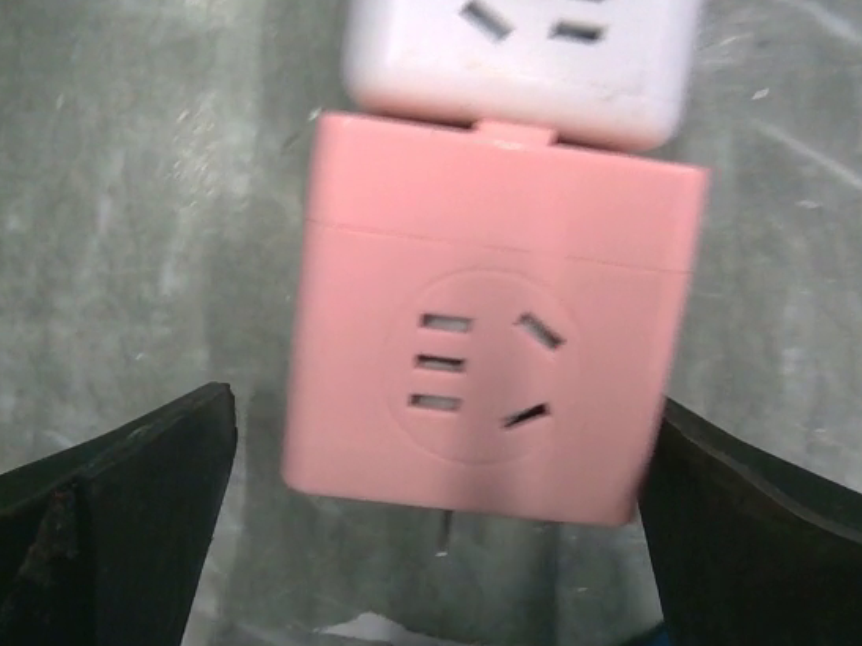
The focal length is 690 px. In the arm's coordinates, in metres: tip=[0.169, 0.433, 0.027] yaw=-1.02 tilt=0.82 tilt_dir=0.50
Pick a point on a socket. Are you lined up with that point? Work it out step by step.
Socket: pixel (498, 245)
Going straight down, the gripper lands at: (427, 402)
Gap right in the picture ≈ 0.010 m
Gap up in the picture ≈ 0.031 m
Picture right, in the arm's axes = (cos(yaw), sin(yaw)) = (cos(-1.02), sin(-1.02)) = (0.523, -0.852)
Picture up, in the arm's axes = (-sin(yaw), cos(yaw)) = (0.852, 0.523)
Move = gap right × picture right + gap up × picture up = 0.010 × (0.523, -0.852) + 0.031 × (0.852, 0.523) = (0.032, 0.008) m
New position = tip + move = (0.169, 0.433) + (0.032, 0.008) = (0.201, 0.441) m
Length of the move = √(0.032² + 0.008²) = 0.033 m
Lined up (within 0.02 m)? 0.033 ≥ 0.02, so no
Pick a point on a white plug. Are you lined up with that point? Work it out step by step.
White plug: pixel (517, 32)
Going straight down, the gripper lands at: (427, 402)
Gap right in the picture ≈ 0.013 m
Gap up in the picture ≈ 0.063 m
Picture right, in the arm's axes = (cos(yaw), sin(yaw)) = (cos(-1.02), sin(-1.02)) = (0.523, -0.852)
Picture up, in the arm's axes = (-sin(yaw), cos(yaw)) = (0.852, 0.523)
Move = gap right × picture right + gap up × picture up = 0.013 × (0.523, -0.852) + 0.063 × (0.852, 0.523) = (0.060, 0.022) m
New position = tip + move = (0.169, 0.433) + (0.060, 0.022) = (0.229, 0.455) m
Length of the move = √(0.060² + 0.022²) = 0.064 m
Lined up (within 0.02 m)? 0.064 ≥ 0.02, so no
